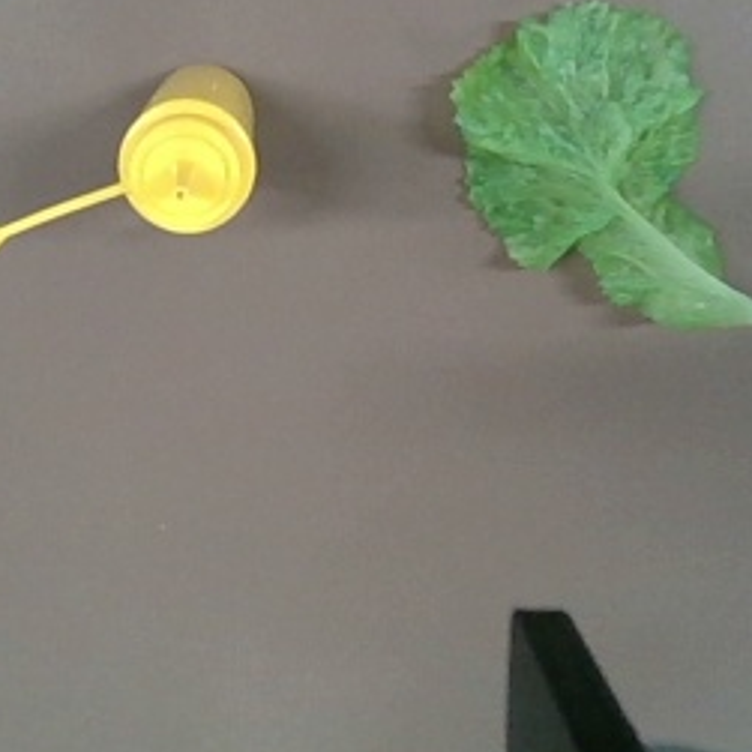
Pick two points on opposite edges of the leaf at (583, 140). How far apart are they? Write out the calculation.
Physical size ~ 14.0 cm
Endpoints: (547, 17), (632, 307)
Apparent size = sqrt((632 - 547)**2 + (307 - 17)**2) = 302 px
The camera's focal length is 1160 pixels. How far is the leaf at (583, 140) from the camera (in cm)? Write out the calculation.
Distance = focal length * physical size / apparent size = 1160 * 14.0 / 302 = 53.8 cm
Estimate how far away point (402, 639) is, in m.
0.598
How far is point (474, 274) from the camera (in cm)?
55.7
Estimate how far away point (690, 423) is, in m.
0.572
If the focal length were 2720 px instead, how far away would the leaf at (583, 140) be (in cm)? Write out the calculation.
Distance = focal length * physical size / apparent size = 2720 * 14.0 / 302 = 126.1 cm
